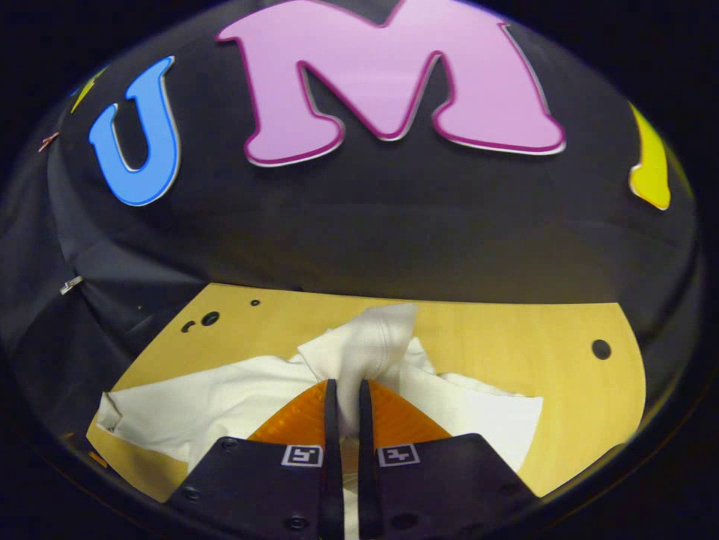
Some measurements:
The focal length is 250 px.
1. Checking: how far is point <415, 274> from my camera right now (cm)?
It's roughly 38.2 cm from the lens.
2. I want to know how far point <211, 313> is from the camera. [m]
0.487 m, roughly.
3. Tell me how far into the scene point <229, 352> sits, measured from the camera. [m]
It's about 0.384 m away.
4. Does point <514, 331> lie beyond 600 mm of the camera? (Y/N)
N
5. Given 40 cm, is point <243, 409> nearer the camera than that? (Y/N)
Y
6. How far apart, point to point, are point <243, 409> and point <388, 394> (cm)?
The distance is about 27.2 cm.
